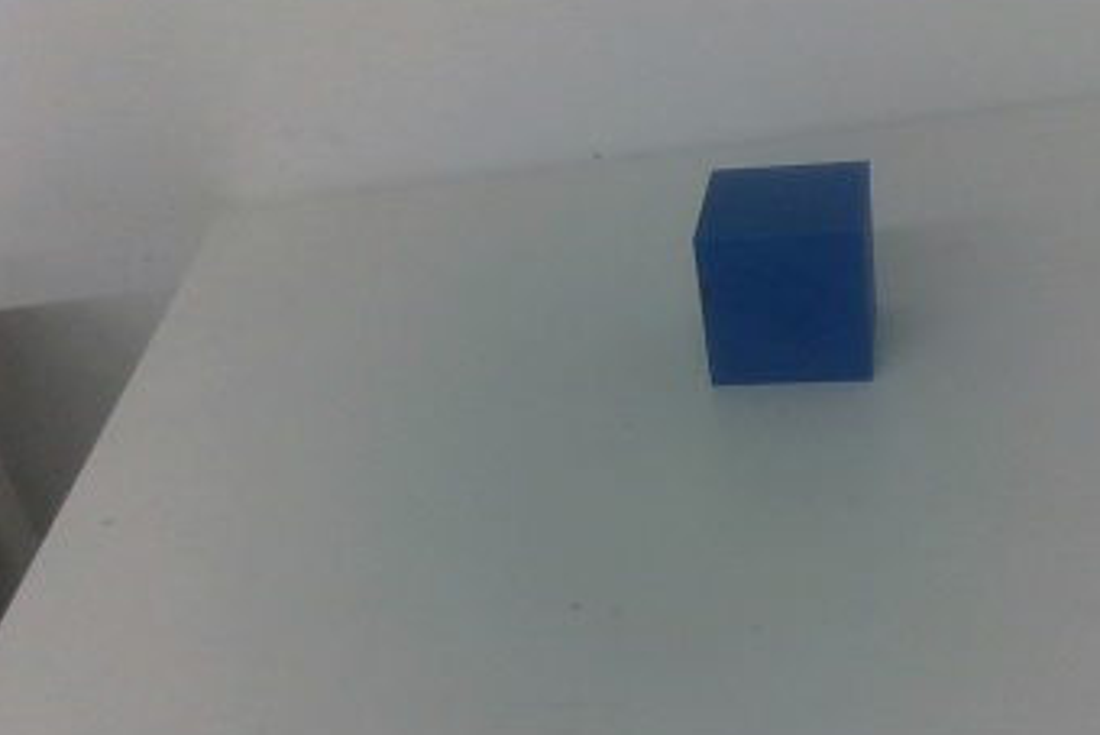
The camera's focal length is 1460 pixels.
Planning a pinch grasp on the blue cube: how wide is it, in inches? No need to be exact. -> 2 inches
